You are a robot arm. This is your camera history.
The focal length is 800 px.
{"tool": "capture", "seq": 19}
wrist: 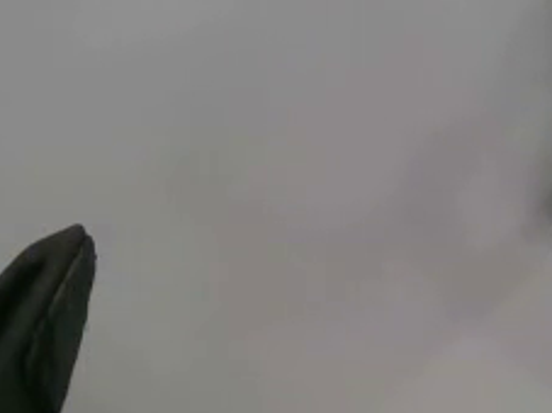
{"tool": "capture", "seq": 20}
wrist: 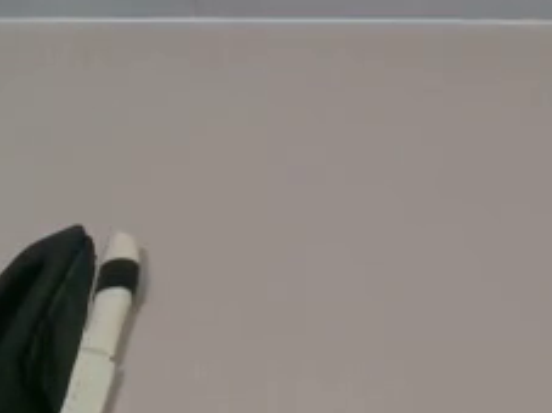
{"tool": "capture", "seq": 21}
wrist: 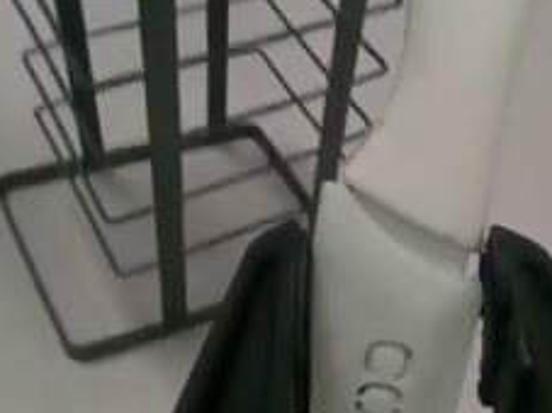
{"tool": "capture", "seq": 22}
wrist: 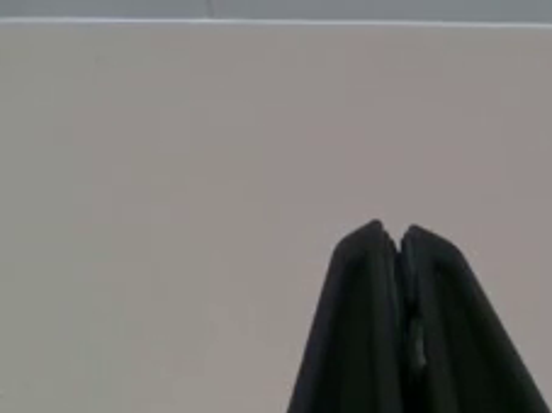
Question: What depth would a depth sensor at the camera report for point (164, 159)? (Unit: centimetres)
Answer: 54.4

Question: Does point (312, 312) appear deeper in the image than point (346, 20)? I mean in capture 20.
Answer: no

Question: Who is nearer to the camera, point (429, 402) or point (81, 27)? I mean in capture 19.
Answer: point (81, 27)

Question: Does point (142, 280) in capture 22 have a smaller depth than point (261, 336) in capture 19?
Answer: no

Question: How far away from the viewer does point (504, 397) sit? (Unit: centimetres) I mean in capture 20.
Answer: 35.1

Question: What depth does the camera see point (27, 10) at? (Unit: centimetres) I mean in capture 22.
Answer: 78.5

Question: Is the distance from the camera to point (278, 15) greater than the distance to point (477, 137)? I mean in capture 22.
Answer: yes

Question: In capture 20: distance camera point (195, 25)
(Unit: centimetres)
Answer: 72.5

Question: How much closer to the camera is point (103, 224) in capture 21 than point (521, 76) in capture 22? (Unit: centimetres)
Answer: 22.5

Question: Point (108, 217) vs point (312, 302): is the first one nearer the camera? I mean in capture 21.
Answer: no

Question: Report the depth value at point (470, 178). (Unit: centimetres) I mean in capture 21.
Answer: 10.0

